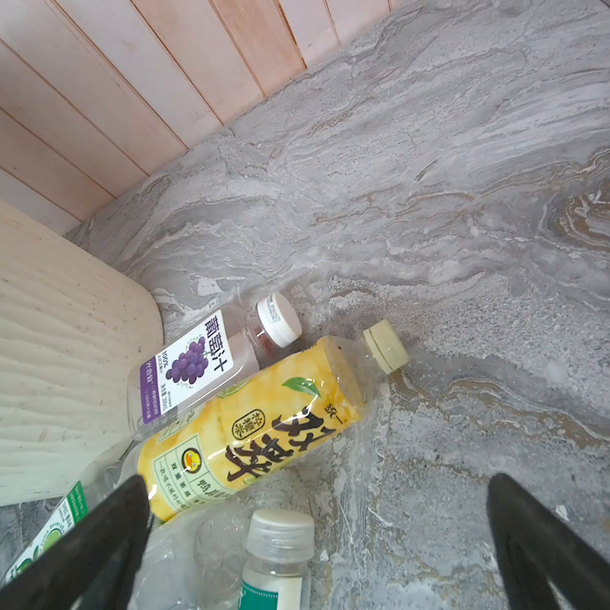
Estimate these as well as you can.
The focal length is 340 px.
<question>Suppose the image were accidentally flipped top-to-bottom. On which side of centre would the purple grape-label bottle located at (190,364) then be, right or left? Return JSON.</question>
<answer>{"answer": "left"}</answer>
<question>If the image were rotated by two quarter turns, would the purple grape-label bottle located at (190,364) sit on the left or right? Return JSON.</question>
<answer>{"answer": "right"}</answer>
